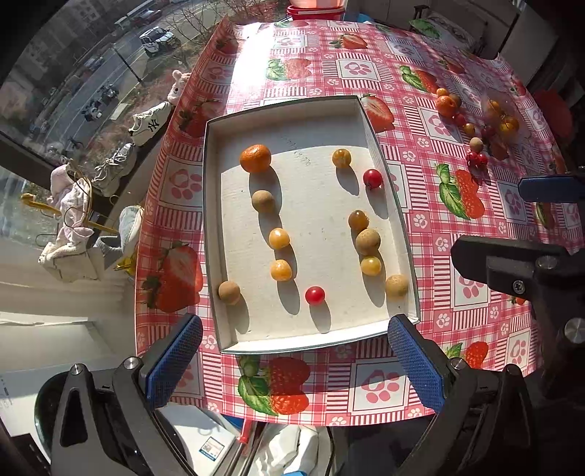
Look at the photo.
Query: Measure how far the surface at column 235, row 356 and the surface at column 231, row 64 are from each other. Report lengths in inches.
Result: Just about 19.6 inches.
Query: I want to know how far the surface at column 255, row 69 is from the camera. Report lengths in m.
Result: 0.314 metres.
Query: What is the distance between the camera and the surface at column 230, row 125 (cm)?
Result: Approximately 26.8 centimetres.
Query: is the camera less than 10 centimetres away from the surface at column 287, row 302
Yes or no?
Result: no
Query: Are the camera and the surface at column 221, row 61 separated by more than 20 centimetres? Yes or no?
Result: yes
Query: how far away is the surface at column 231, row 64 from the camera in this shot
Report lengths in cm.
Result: Approximately 31.9 centimetres.
